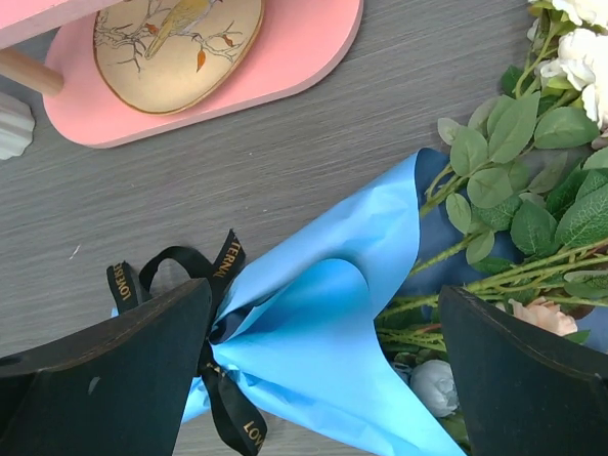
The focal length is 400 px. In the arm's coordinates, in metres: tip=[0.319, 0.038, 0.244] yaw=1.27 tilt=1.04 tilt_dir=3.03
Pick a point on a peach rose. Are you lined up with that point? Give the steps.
Peach rose: pixel (543, 313)
Spot straight below the gripper: (393, 297)
Gap right in the picture ≈ 0.106 m
Gap up in the picture ≈ -0.011 m
Picture right, in the arm's axes = (cos(yaw), sin(yaw)) = (cos(1.27), sin(1.27)) = (0.296, 0.955)
Picture up, in the arm's axes = (-sin(yaw), cos(yaw)) = (-0.955, 0.296)
Move = gap right · picture right + gap up · picture up = 0.106 · (0.296, 0.955) + (-0.011) · (-0.955, 0.296) = (0.042, 0.098) m
Goal = tip + move = (0.319, 0.038) + (0.042, 0.098) = (0.361, 0.136) m
Distance to move = √(0.042² + 0.098²) = 0.107 m
Lined up (within 0.02 m)? 0.107 ≥ 0.02, so no
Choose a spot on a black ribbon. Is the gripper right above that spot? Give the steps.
Black ribbon: pixel (240, 422)
Spot straight below the gripper: (393, 297)
Gap right in the picture ≈ -0.138 m
Gap up in the picture ≈ -0.111 m
Picture right, in the arm's axes = (cos(yaw), sin(yaw)) = (cos(1.27), sin(1.27)) = (0.296, 0.955)
Picture up, in the arm's axes = (-sin(yaw), cos(yaw)) = (-0.955, 0.296)
Move = gap right · picture right + gap up · picture up = -0.138 · (0.296, 0.955) + (-0.111) · (-0.955, 0.296) = (0.065, -0.165) m
Goal = tip + move = (0.319, 0.038) + (0.065, -0.165) = (0.384, -0.127) m
Distance to move = √(0.065² + (-0.165)²) = 0.177 m
Lined up (within 0.02 m)? 0.177 ≥ 0.02, so no
